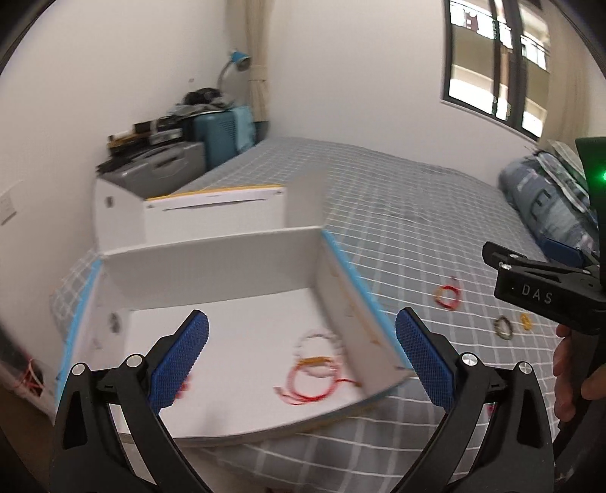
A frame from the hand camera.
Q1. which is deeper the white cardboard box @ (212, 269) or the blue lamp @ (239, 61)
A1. blue lamp

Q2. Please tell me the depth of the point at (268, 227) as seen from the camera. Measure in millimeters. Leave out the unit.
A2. 544

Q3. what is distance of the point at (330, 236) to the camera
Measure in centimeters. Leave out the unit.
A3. 32.3

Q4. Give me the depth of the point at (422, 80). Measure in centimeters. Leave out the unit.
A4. 86.3

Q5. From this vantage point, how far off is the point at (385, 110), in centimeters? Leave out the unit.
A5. 103.3

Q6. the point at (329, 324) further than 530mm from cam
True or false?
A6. false

